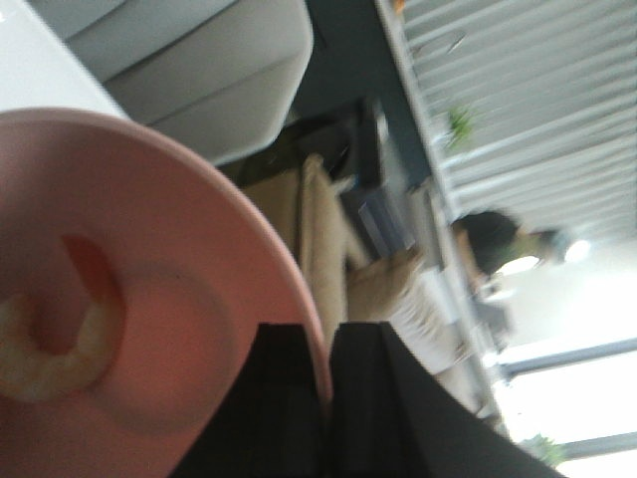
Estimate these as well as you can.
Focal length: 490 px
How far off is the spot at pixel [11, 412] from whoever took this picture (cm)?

16.3 cm

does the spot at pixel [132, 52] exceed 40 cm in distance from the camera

yes

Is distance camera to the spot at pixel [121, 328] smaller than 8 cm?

no

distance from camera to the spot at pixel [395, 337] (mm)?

109 mm

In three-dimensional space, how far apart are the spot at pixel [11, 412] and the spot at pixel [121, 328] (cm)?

4.3 cm

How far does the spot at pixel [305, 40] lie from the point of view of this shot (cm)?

112.0 cm

